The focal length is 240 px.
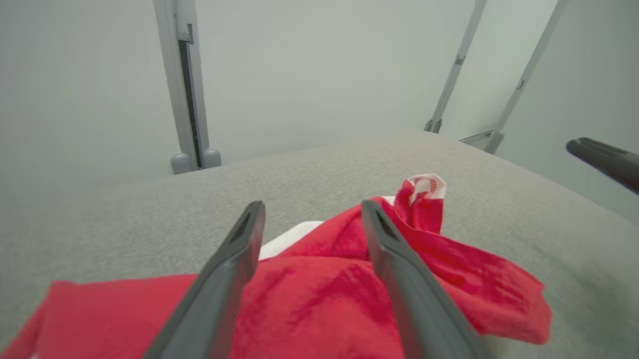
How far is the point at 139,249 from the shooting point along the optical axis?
0.19 metres

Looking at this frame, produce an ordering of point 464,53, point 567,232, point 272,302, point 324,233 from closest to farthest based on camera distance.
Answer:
1. point 272,302
2. point 324,233
3. point 567,232
4. point 464,53

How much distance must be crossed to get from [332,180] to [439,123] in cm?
103.6

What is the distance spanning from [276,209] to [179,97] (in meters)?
0.43

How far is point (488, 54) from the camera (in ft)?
3.45

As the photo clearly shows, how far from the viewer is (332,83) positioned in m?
0.71

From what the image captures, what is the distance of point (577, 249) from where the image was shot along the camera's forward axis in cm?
28.8

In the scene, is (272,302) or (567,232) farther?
(567,232)

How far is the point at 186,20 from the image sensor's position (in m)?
0.45

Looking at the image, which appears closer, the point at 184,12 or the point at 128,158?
the point at 184,12

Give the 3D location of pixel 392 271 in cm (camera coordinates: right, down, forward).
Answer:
(2.2, 2.5, 7.4)

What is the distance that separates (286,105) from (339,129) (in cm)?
23.1

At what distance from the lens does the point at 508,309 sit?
133 mm

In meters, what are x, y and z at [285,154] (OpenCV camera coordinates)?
(-0.054, -0.056, 0.377)

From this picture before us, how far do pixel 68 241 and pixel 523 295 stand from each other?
322 millimetres

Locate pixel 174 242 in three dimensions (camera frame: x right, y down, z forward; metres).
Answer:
(-0.120, 0.042, 0.198)

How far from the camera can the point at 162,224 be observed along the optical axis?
0.21 metres

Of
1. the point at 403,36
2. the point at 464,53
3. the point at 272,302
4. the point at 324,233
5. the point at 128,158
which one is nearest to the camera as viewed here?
the point at 272,302

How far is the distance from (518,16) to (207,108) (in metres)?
1.32

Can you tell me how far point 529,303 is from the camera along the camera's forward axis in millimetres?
130

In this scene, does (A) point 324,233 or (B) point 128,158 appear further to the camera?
(B) point 128,158

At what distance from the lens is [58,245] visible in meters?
0.18

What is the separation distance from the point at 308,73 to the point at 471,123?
1.07 meters
